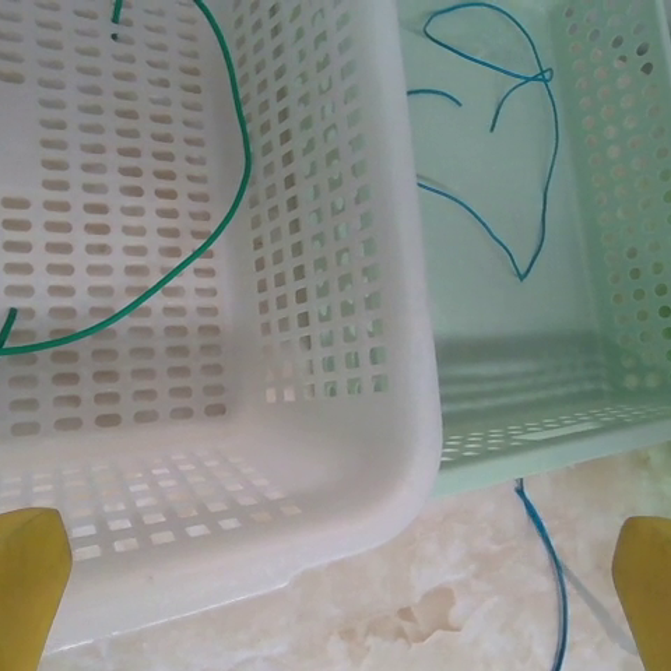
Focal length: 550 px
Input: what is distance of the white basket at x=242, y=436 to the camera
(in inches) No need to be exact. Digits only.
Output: 10
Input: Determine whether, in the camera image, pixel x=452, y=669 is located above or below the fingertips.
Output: below
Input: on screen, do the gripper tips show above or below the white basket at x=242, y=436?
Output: below
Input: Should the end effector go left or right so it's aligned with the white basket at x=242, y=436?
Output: left
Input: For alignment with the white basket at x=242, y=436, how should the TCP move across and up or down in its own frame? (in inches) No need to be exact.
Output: 2 left, 3 down
